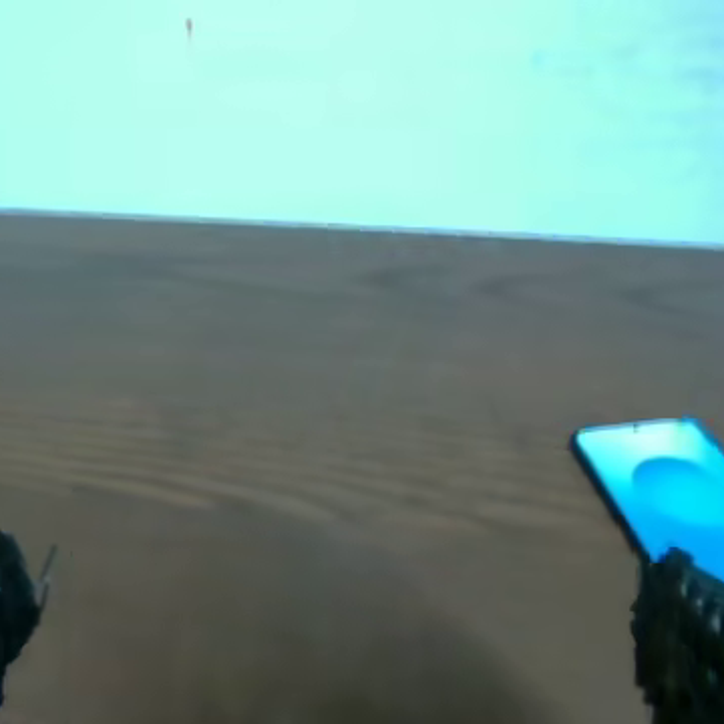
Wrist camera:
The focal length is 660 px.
Q: What lateral correction lines the TCP up with the phone at 682,499?
[A] right 17.0 cm [B] left 17.0 cm
A: [A]
Q: Measured only along the gripper's pointing direction, how far away from the fingertips is the phone at 682,499?
[A] 18.3 cm [B] 115.6 cm [C] 33.9 cm [D] 62.6 cm
A: [A]
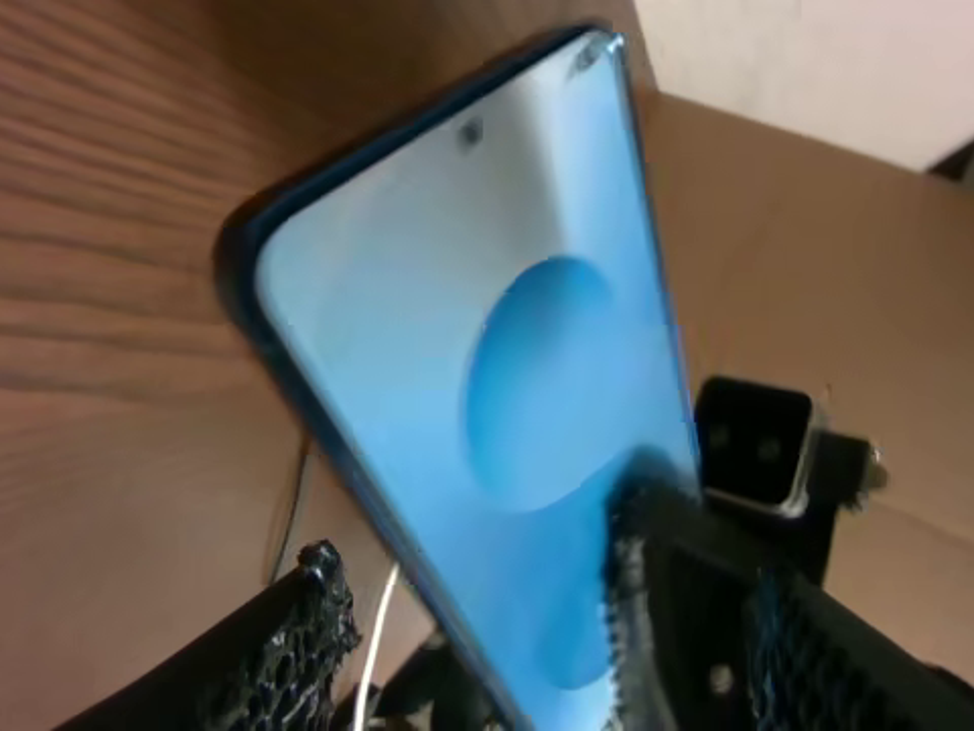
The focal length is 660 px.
Q: What lateral correction lines the TCP up with the phone at 441,287? [centimetres]
A: left 1.4 cm
Q: Measured only along the gripper's pointing direction, how far away from the fingertips is the phone at 441,287? [centimetres]
A: 1.3 cm
